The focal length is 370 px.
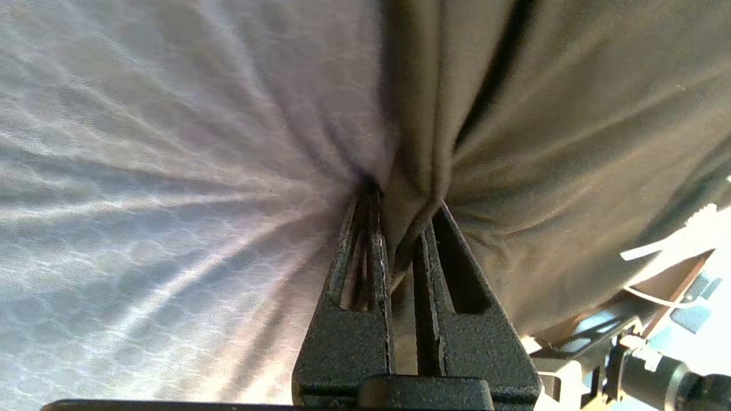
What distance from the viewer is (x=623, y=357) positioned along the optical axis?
1.705 ft

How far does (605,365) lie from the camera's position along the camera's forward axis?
20.82 inches

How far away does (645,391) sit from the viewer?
1.642 feet

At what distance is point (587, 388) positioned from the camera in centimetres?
53.0
